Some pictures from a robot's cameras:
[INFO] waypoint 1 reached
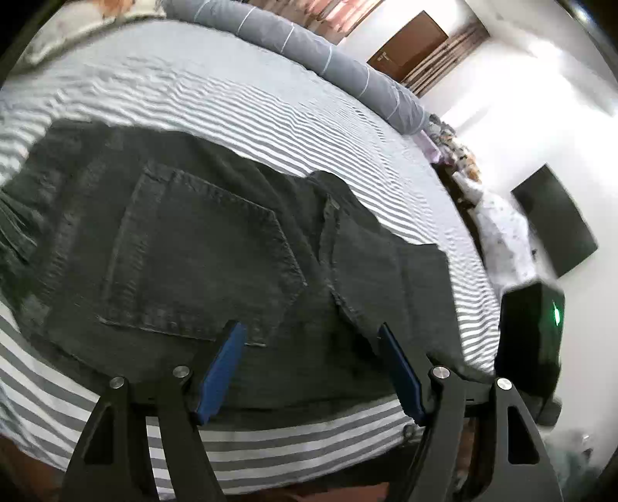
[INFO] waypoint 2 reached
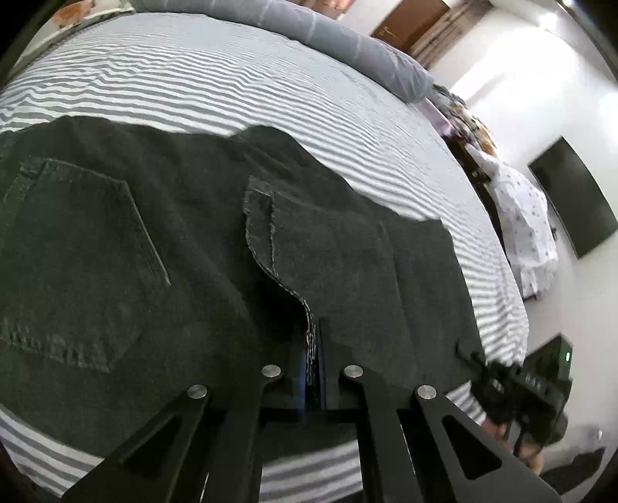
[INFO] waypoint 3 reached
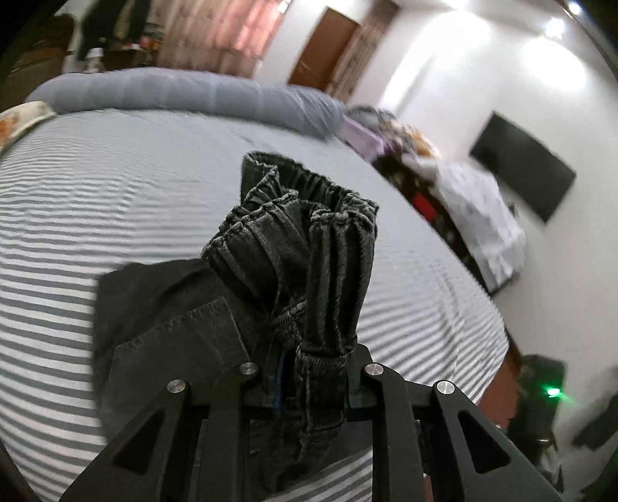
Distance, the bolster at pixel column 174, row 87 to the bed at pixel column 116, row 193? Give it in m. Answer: 0.638m
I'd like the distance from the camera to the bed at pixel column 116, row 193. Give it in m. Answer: 0.277m
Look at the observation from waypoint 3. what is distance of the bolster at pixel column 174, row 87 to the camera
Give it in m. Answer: 0.586m
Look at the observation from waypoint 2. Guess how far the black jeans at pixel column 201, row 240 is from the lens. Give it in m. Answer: 0.125m
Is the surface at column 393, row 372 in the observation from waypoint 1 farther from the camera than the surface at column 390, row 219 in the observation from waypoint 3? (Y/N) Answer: N
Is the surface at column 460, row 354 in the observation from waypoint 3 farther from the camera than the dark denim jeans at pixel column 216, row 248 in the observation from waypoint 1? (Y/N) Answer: Y
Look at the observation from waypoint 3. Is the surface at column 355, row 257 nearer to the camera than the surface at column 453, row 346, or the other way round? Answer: the surface at column 355, row 257
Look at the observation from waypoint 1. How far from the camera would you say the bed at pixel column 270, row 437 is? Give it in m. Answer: 0.129m
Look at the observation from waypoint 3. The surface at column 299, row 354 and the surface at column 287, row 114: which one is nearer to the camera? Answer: the surface at column 299, row 354
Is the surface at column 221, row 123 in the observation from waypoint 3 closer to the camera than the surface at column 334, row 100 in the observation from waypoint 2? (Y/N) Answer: N
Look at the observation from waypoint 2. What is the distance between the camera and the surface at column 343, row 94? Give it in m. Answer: 0.408m
